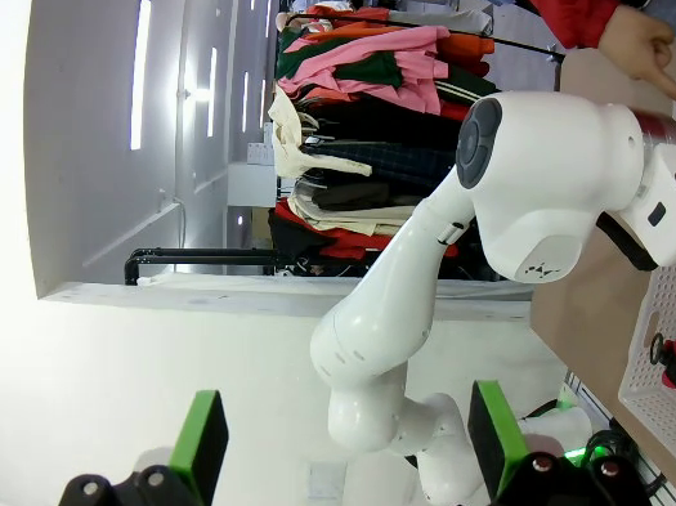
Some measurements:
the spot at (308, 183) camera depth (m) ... 1.90
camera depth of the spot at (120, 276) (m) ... 2.55
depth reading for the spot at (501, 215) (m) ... 0.33
